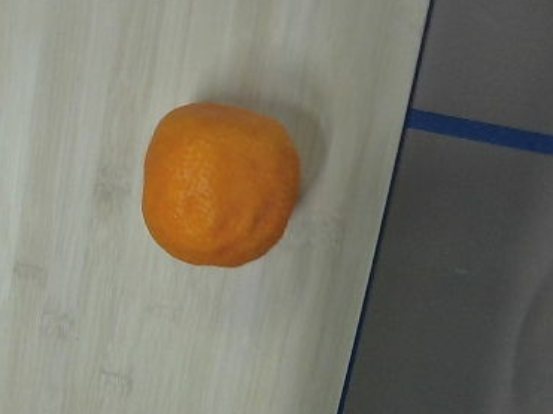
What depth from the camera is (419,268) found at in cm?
34.7

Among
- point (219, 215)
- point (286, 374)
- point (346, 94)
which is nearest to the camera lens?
point (219, 215)

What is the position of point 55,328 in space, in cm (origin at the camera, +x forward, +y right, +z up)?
(36.6, -11.7, -6.4)

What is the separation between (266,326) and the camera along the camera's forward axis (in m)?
0.355

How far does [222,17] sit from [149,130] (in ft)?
0.214

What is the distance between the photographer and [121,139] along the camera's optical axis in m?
0.342

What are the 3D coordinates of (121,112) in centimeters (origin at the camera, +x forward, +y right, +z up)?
(33.9, -7.6, 4.7)

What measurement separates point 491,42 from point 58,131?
21.3 centimetres

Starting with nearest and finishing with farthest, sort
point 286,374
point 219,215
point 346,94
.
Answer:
point 219,215 → point 346,94 → point 286,374

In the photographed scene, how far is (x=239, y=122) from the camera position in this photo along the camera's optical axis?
0.290 metres

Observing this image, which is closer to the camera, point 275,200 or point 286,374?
point 275,200

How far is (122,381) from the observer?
369 millimetres

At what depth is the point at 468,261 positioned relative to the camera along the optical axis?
343mm

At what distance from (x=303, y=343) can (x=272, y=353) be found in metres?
0.017

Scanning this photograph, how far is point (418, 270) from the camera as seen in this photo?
1.138 feet

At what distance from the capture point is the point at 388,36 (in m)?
0.319

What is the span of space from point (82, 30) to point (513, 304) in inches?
9.91

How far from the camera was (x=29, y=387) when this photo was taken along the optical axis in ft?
1.231

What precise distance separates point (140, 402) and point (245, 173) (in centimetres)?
16.2

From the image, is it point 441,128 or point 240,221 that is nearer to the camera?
point 240,221

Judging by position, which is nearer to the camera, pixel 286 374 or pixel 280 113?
pixel 280 113

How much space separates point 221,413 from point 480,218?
169 millimetres

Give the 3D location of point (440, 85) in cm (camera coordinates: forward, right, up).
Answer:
(32.6, 7.7, 5.7)
